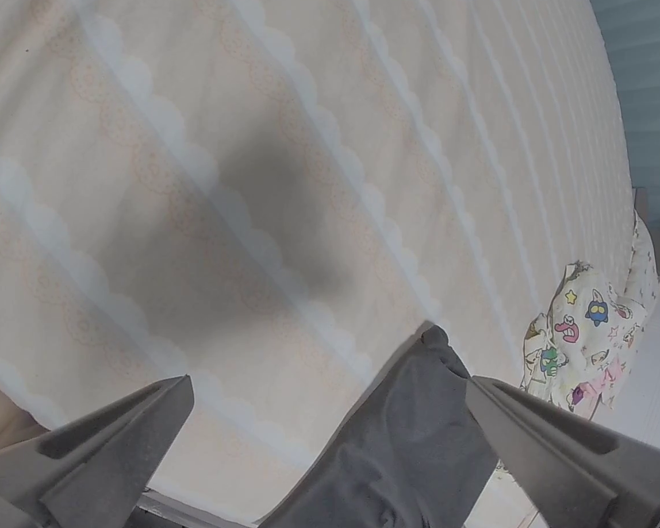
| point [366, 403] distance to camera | 8.6 inches |
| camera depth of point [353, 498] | 8.4 inches |
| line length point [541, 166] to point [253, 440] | 17.2 inches |
